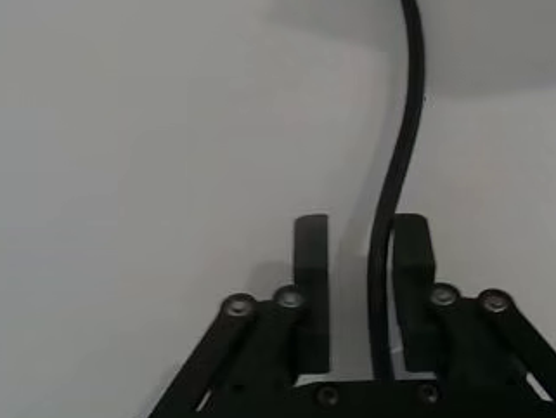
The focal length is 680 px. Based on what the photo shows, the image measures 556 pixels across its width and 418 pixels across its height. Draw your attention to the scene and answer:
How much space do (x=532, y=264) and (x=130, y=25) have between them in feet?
0.47

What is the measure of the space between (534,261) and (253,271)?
74 mm

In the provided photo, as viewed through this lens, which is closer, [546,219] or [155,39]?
[546,219]

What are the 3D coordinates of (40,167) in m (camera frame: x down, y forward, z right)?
(-0.013, 0.211, -0.071)

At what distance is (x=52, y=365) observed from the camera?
190 mm

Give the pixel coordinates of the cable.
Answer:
(407, 104)

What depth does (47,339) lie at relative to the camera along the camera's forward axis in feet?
0.64

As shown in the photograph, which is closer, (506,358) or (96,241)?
(506,358)

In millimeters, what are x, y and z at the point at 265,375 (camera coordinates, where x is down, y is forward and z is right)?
(33, 138, -2)

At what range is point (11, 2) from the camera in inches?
9.15

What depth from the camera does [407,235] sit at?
0.17m

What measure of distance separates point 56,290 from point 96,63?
0.07 meters

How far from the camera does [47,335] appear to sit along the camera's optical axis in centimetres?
19.4

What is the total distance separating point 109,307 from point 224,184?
0.05m

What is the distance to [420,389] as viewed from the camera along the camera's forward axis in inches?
4.50

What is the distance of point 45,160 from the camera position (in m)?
0.21

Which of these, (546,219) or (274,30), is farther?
(274,30)

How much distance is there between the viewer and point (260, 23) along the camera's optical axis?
0.21m
